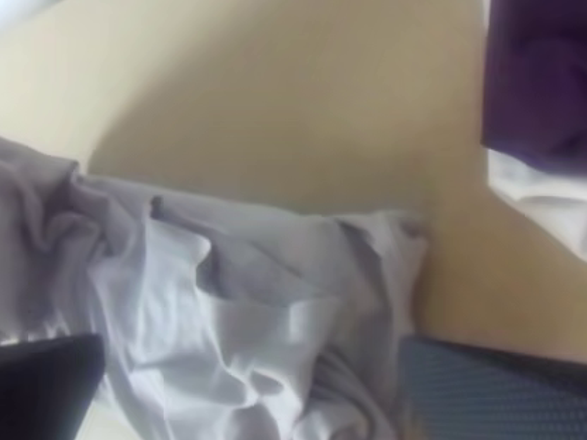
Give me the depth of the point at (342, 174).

10.7 inches

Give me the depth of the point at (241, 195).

12.0 inches

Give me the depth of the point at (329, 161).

10.9 inches

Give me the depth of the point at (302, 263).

8.0 inches

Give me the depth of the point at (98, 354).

3.9 inches

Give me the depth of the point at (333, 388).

7.0 inches

